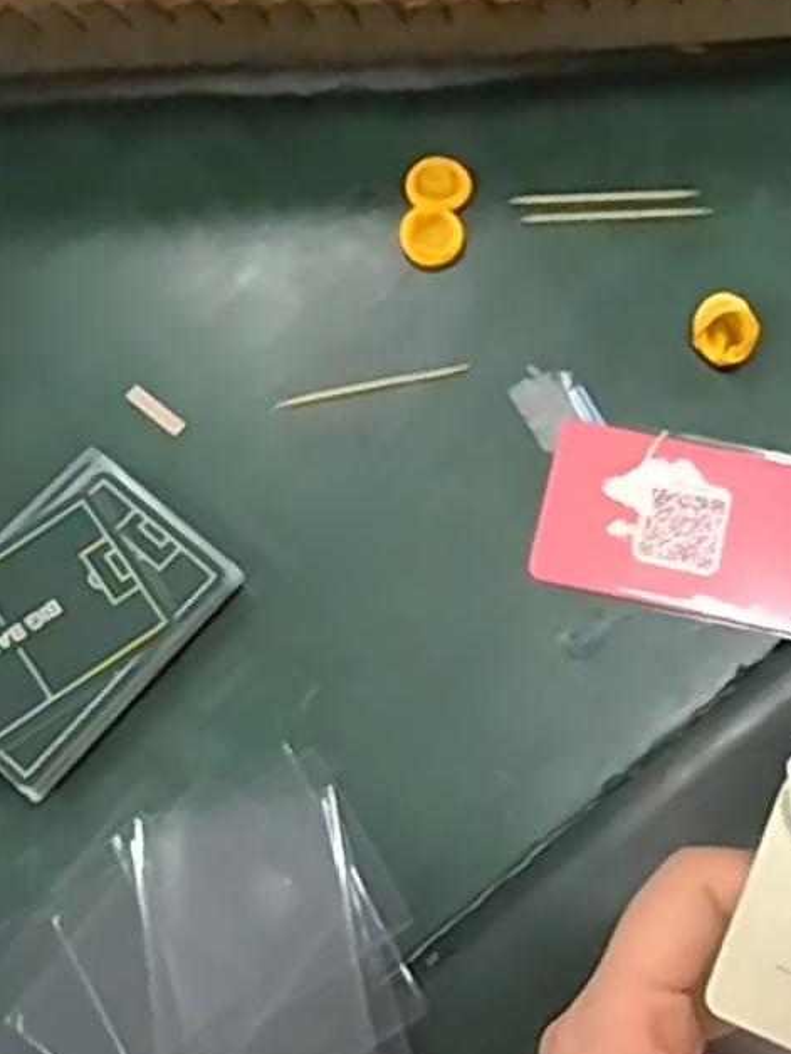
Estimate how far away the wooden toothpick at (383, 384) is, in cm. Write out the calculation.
Endpoints: (274, 408), (469, 366)
Real span ≈ 6.3 cm
Span in the image = √((469 − 274)² + (408 − 366)²) = 199 px
Focal length ≈ 1130 px
Distance from the camera = focal length × real span / span in the image = 1130 × 6.3 / 199 = 35.8 cm
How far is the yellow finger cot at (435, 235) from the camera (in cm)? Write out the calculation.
Endpoints: (397, 239), (466, 239)
Real span ≈ 2.2 cm
Span in the image = 466 − 397 = 69 px
Distance from the camera = focal length × real span / span in the image = 1130 × 2.2 / 69 = 36.0 cm
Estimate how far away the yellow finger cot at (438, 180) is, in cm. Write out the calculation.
Endpoints: (403, 184), (475, 184)
Real span ≈ 2.4 cm
Span in the image = 475 − 403 = 72 px
Distance from the camera = focal length × real span / span in the image = 1130 × 2.4 / 72 = 37.7 cm
